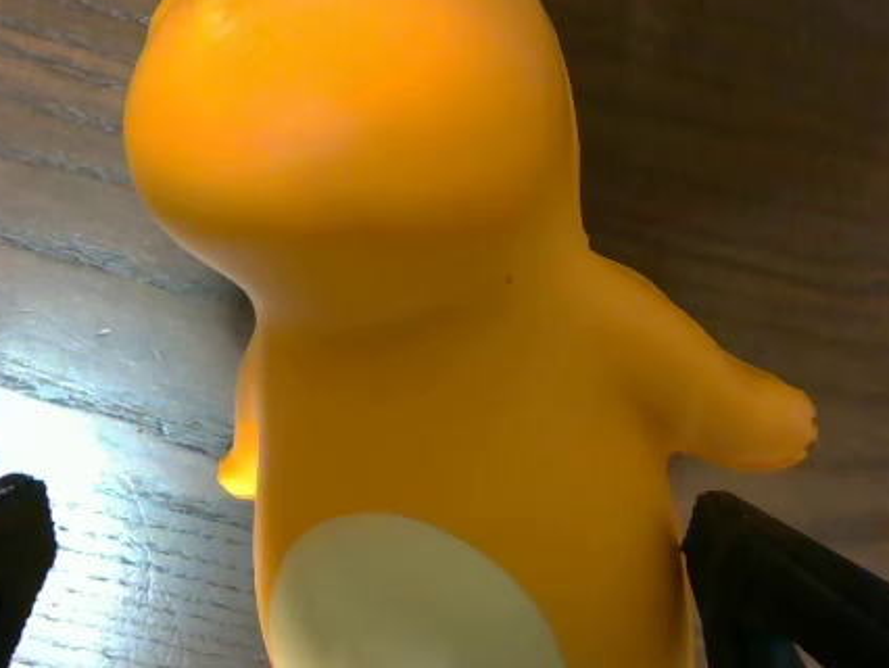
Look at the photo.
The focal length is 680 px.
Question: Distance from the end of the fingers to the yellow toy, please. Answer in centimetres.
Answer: Approx. 2.9 cm.

